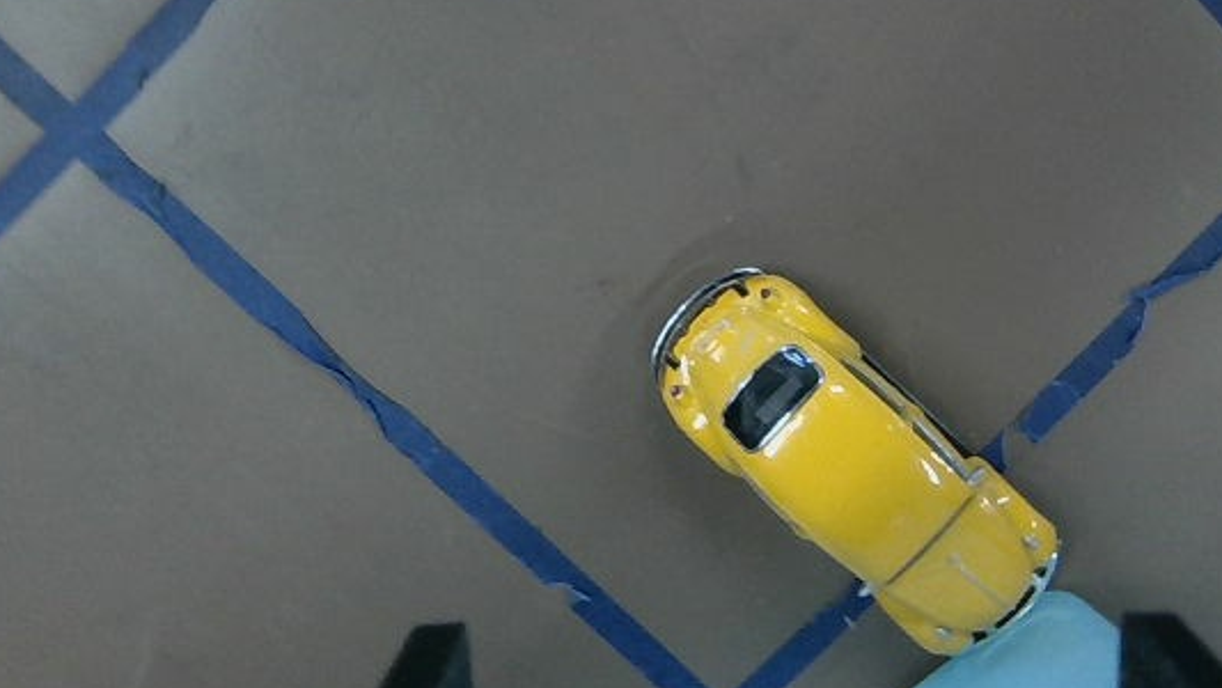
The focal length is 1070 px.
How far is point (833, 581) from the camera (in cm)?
29.9
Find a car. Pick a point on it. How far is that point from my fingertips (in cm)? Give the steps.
Where the fingertips would meet: at (786, 643), depth: about 16.0 cm
Car: at (773, 391), depth: about 25.8 cm
Forward = object depth - fingertip depth = 25.8 - 16.0 = 9.8 cm
Right of the fingertips: about 0.4 cm
Down from the fingertips: about -2.6 cm
Total distance = sqrt(forward^2 + right^2 + down^2) = sqrt(9.8^2 + 0.4^2 + (-2.6)^2) = 10.1 cm
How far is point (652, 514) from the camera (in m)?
0.294
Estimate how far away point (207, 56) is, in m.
0.272
